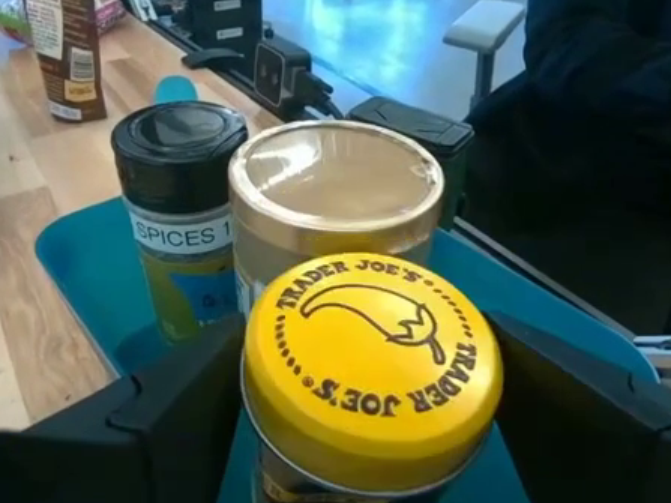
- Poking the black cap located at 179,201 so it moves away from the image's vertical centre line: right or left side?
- right
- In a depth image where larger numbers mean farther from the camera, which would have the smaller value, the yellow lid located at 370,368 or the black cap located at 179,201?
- the yellow lid
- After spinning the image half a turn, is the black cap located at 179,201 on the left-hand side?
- no
